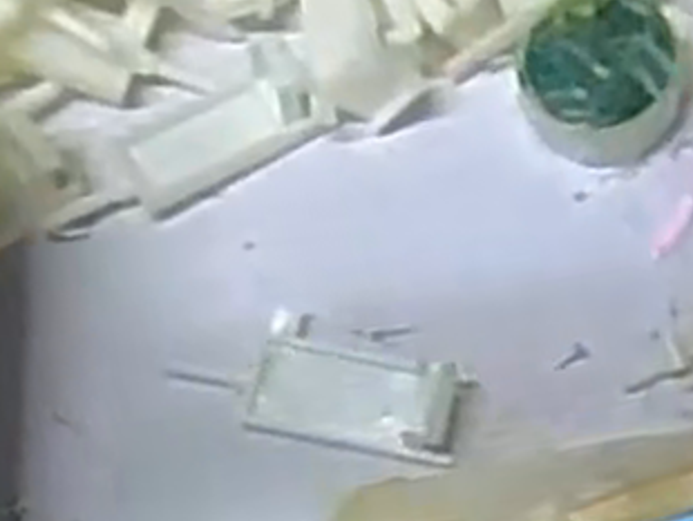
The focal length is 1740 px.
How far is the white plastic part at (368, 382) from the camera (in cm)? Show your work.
Opposite edges: (249, 374), (460, 422)
Real size ≈ 4.1 cm
Apparent size = √((460 − 249)² + (422 − 374)²) = 216 px
Depth = focal length × real size ÷ apparent size = 1740 × 4.1 ÷ 216 = 33.0 cm
